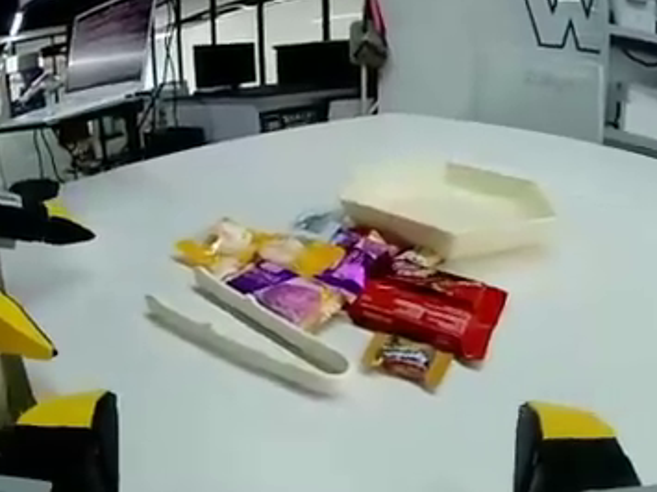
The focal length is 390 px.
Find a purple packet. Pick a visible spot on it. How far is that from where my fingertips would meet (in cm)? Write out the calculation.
Where the fingertips would meet: pixel (344, 386), depth ~ 12.8 cm
Purple packet: pixel (261, 272), depth ~ 26.0 cm
Ahead = object depth - fingertip depth = 26.0 - 12.8 = 13.2 cm
Right of the fingertips ~ -4.5 cm
Down from the fingertips ~ -2.5 cm
Straight-line distance = sqrt(ahead**2 + right**2 + down**2) = sqrt(13.2**2 + (-4.5)**2 + (-2.5)**2) = 14.2 cm
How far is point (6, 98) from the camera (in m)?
4.182
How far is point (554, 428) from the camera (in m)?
0.073
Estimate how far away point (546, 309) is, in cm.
22.8
